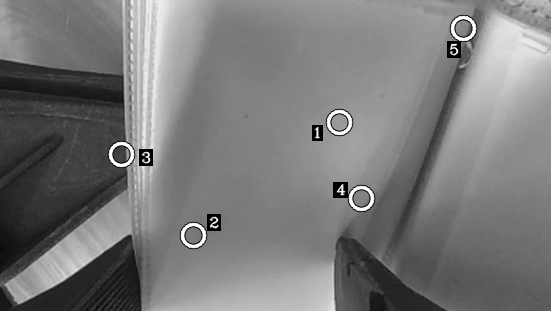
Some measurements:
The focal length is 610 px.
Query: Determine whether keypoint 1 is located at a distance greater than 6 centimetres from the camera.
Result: yep
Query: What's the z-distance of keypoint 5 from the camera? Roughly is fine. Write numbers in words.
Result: twelve centimetres
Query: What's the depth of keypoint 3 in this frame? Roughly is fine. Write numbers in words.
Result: eighteen centimetres
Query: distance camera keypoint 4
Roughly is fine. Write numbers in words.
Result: fourteen centimetres
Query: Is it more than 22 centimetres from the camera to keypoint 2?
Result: nope
